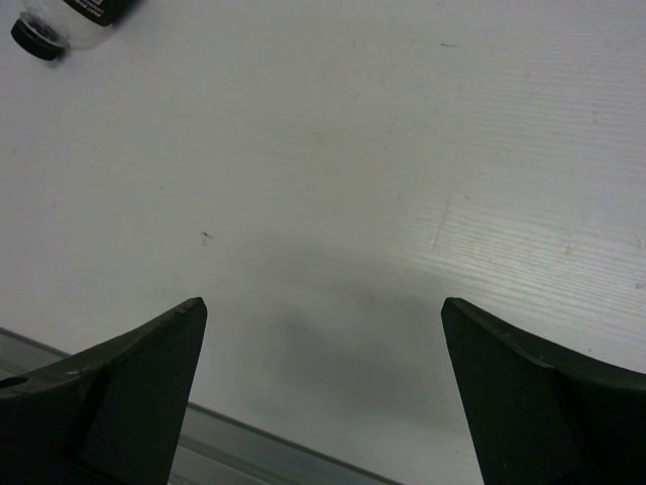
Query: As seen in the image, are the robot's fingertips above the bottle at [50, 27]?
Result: no
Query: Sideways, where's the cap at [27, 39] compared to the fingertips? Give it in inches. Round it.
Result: left 9 inches
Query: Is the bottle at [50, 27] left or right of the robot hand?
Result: left
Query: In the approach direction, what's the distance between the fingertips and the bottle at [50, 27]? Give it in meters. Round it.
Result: around 0.26 meters
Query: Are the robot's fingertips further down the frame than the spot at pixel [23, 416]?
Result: no
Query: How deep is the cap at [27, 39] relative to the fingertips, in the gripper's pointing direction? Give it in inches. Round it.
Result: around 10 inches
